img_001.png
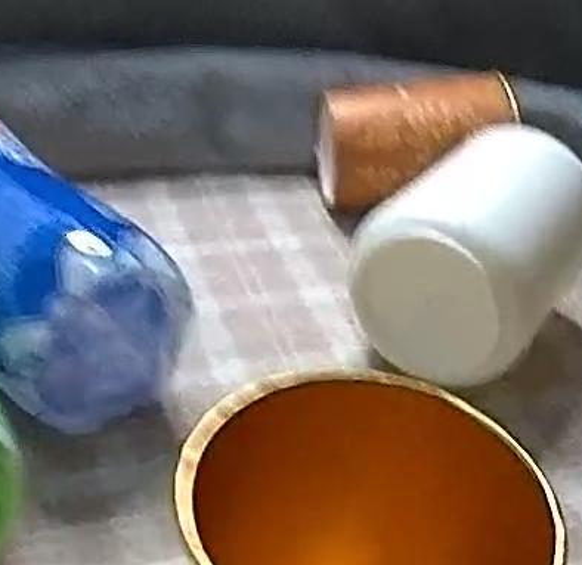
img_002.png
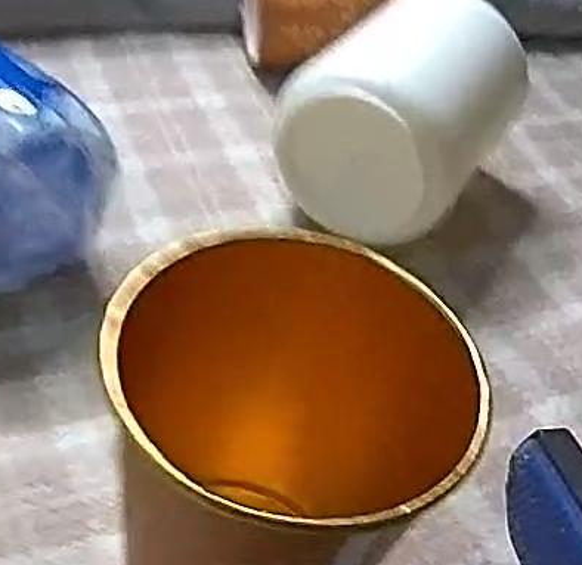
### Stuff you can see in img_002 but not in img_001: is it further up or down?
down

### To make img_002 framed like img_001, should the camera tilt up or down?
up

